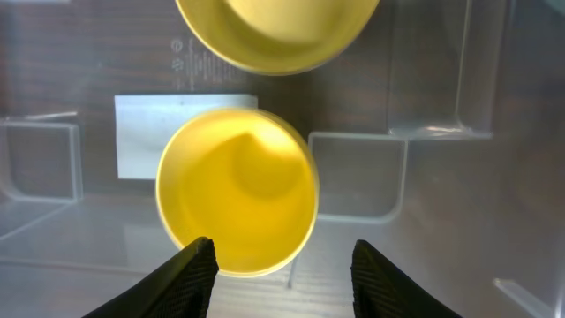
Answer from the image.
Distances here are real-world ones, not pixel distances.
<question>dist point (x=478, y=36) to point (x=89, y=227)? Roughly is fine. Write numbers in words.</question>
<answer>three hundred fifty-nine millimetres</answer>
<question>Is point (x=269, y=98) nearer than 600 millimetres to the camera or not? True or false?</question>
<answer>true</answer>
<question>what depth is point (x=454, y=133) at
Roughly is fine. Write numbers in words.</question>
<answer>two hundred twenty millimetres</answer>
<question>Depth-wise, which is further back, point (x=478, y=36) or point (x=89, y=227)?</question>
<answer>point (x=89, y=227)</answer>
<question>Work out how far point (x=61, y=64) is from the camera's viewpoint. Roughly is fine. Write numbers in words.</question>
<answer>two hundred forty-two millimetres</answer>
<question>distance from camera to point (x=232, y=231)? Roughly is fine. Write numbers in words.</question>
<answer>one hundred ninety millimetres</answer>
<question>What depth would a depth sensor at the camera report for point (x=447, y=124)? Roughly is fine. Write numbers in words.</question>
<answer>two hundred nineteen millimetres</answer>
